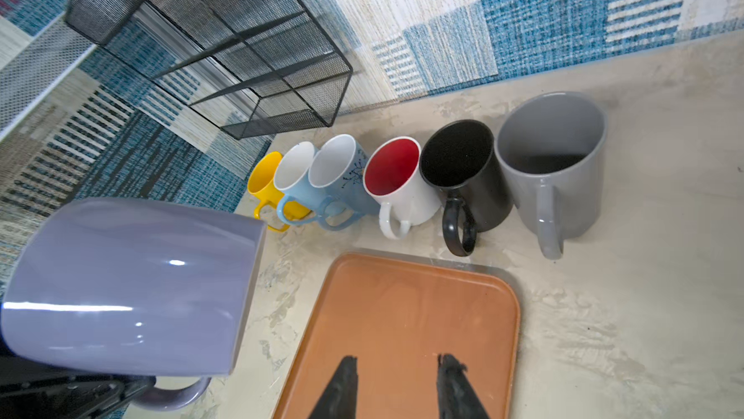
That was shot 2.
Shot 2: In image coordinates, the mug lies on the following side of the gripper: right.
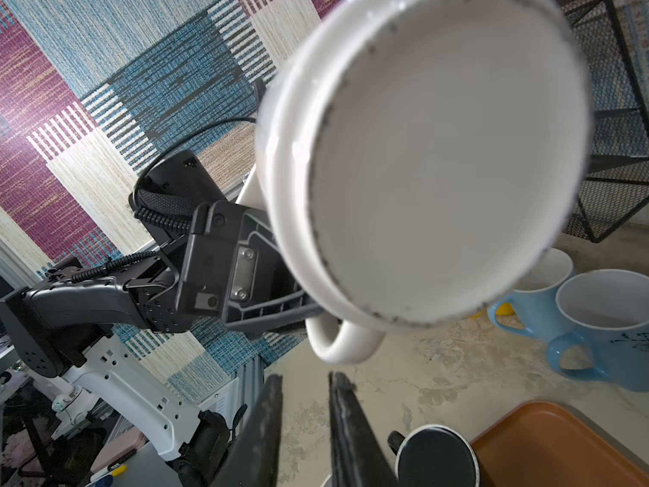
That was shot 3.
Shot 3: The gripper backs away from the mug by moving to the left.
